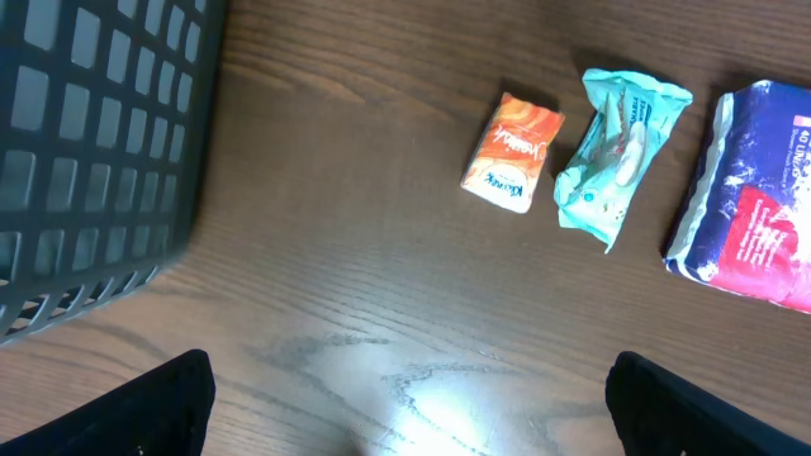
Which way in the image would the teal wrapper packet @ <640, 105> need to slide to cover the little orange packet @ <502, 175>, right or left?
Answer:
Left
From the camera's view, to catch the teal wrapper packet @ <640, 105> before it topples sideways into the little orange packet @ <502, 175>, put the support on its left or right side?
Answer:
Left
Which is nearer to bumping into the top border of the picture: the little orange packet @ <502, 175> or the teal wrapper packet @ <640, 105>?
Answer:
The teal wrapper packet
